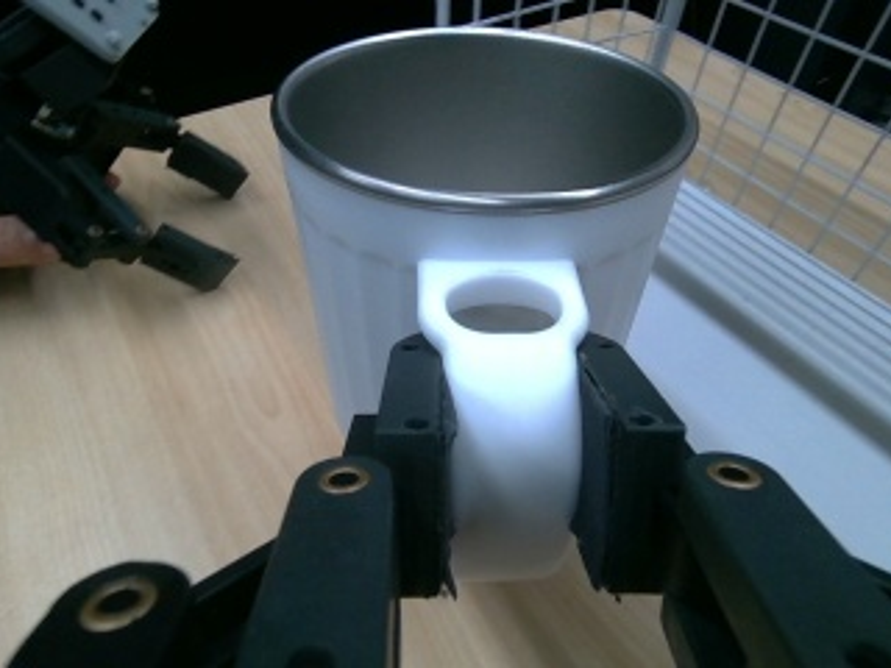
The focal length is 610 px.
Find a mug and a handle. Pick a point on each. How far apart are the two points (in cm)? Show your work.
Mug: pixel (483, 215), depth ~ 9.0 cm
Handle: pixel (502, 310), depth ~ 9.9 cm
Offset across the image ~ 1.4 cm
Depth offset = 9.9 - 9.0 = 0.9 cm
Total distance = sqrt(offset across the image**2 + depth offset**2) = sqrt(1.4**2 + 0.9**2) = 1.7 cm
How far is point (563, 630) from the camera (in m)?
0.206
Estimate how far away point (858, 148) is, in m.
0.419
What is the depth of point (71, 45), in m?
0.233
